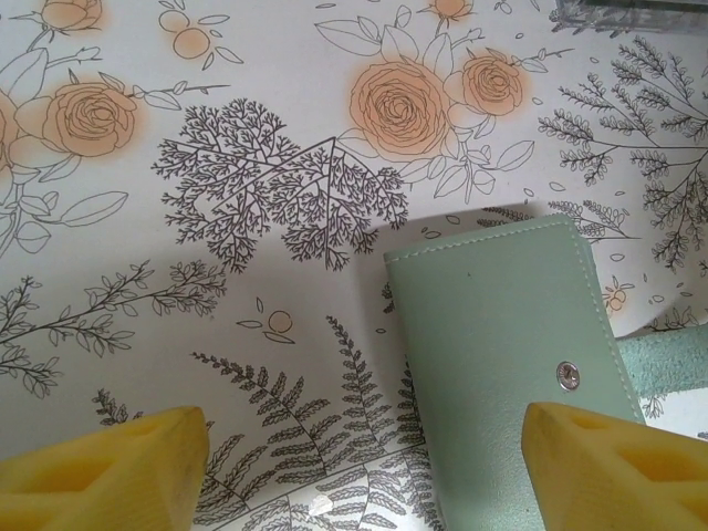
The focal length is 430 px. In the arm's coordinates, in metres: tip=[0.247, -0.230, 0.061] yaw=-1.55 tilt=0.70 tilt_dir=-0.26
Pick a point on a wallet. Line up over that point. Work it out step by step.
Wallet: at (500, 306)
Going straight down, the gripper lands at: (332, 403)
Offset right in the image: about 0.050 m
Offset up in the image: about 0.029 m
Image right, in the arm's axes = (cos(yaw), sin(yaw)) = (cos(-1.55), sin(-1.55)) = (0.021, -1.000)
Image up, in the arm's axes = (-sin(yaw), cos(yaw)) = (1.000, 0.021)
Move = offset right * image right + offset up * image up = 0.050 * (0.021, -1.000) + 0.029 * (1.000, 0.021) = (0.030, -0.049) m
New position = tip + move = (0.247, -0.230) + (0.030, -0.049) = (0.277, -0.279) m
Distance to move = sqrt(0.030^2 + (-0.049)^2) = 0.057 m
Lined up already (within 0.02 m)? 0.057 >= 0.02, so no
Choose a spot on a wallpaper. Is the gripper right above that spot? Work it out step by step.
Wallpaper: at (217, 163)
Going straight down, the gripper lands at: (332, 403)
Offset right in the image: about -0.039 m
Offset up in the image: about 0.079 m
Image right, in the arm's axes = (cos(yaw), sin(yaw)) = (cos(-1.55), sin(-1.55)) = (0.021, -1.000)
Image up, in the arm's axes = (-sin(yaw), cos(yaw)) = (1.000, 0.021)
Move = offset right * image right + offset up * image up = -0.039 * (0.021, -1.000) + 0.079 * (1.000, 0.021) = (0.078, 0.041) m
New position = tip + move = (0.247, -0.230) + (0.078, 0.041) = (0.325, -0.189) m
Distance to move = sqrt(0.078^2 + 0.041^2) = 0.088 m
Lined up (within 0.02 m)? 0.088 >= 0.02, so no
